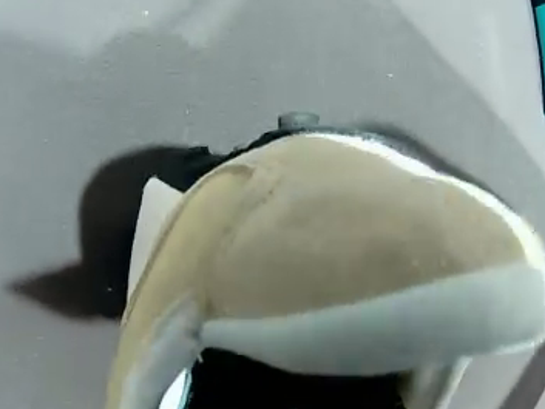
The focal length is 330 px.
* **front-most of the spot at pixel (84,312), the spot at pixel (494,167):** the spot at pixel (84,312)
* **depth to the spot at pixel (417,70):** 16.0 centimetres
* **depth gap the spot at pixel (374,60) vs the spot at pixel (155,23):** 3.0 centimetres
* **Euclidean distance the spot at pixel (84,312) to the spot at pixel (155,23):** 12.8 centimetres
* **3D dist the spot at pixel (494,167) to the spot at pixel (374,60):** 11.1 centimetres
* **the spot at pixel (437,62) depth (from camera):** 16.4 centimetres
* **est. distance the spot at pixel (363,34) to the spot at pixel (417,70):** 3.8 centimetres
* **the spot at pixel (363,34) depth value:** 14.9 centimetres
